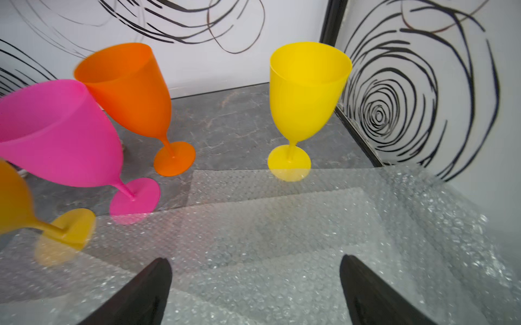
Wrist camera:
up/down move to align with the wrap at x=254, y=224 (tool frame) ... 10 centimetres down.
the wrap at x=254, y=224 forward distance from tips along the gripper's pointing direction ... 13 centimetres.
